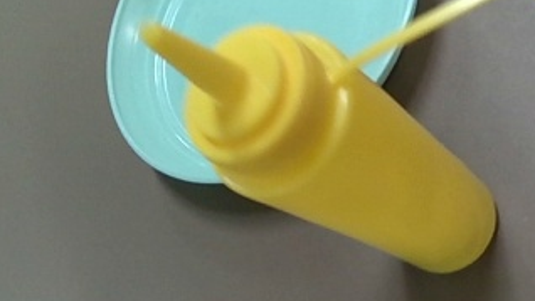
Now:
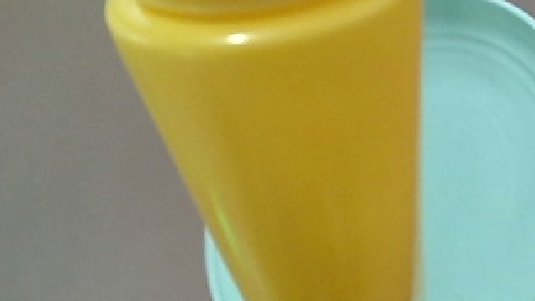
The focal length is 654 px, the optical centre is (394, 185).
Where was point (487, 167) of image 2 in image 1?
out of view
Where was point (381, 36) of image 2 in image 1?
moved
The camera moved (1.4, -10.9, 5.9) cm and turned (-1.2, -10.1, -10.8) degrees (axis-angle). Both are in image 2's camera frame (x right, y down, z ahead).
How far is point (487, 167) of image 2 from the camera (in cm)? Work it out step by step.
Same point in image 1: out of view, so can't triangulate
Depth ≈ 28.8 cm
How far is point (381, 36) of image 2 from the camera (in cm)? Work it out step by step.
Same point in image 1: it moved, so can't triangulate
Depth ≈ 8.5 cm
